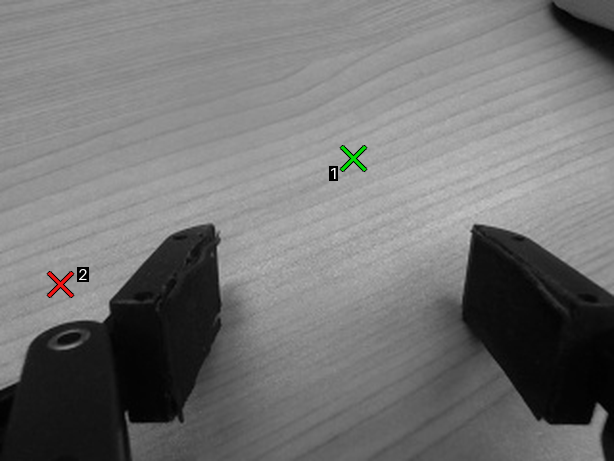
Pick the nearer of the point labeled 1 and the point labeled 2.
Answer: the point labeled 2
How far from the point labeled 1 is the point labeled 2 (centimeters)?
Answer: 9.1 centimeters
